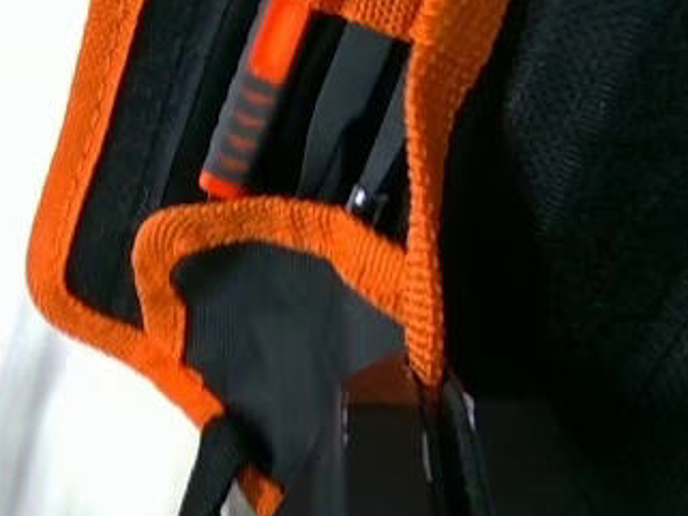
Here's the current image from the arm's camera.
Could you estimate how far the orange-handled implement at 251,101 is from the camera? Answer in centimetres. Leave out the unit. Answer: 14.0
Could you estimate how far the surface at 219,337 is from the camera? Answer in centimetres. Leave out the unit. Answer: 15.4
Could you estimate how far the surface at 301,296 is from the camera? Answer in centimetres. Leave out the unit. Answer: 13.5
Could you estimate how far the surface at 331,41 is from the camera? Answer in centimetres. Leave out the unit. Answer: 13.5
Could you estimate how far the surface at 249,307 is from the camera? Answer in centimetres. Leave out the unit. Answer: 14.6
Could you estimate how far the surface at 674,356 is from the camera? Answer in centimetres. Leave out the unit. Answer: 8.6
